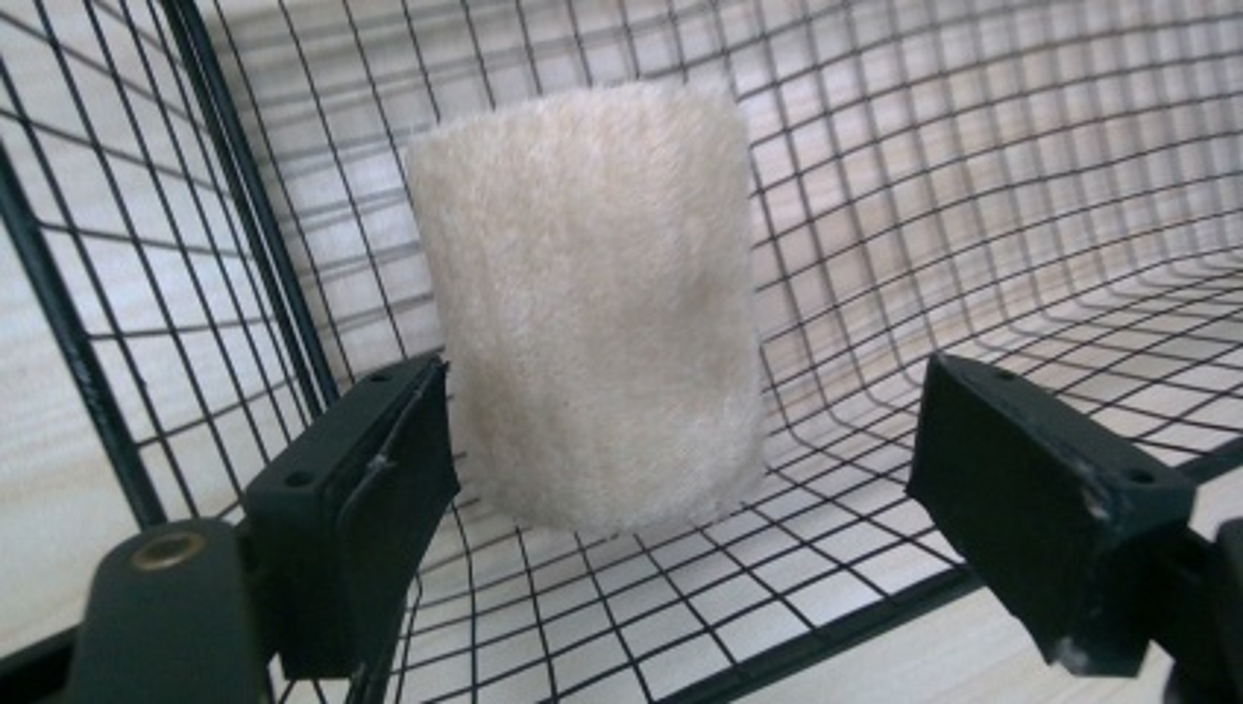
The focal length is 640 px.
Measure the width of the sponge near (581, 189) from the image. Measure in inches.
2.1
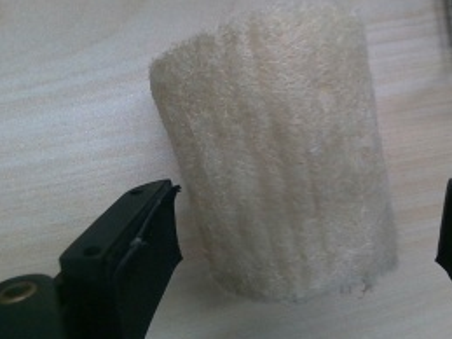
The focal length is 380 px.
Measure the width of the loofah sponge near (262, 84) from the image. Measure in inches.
2.2
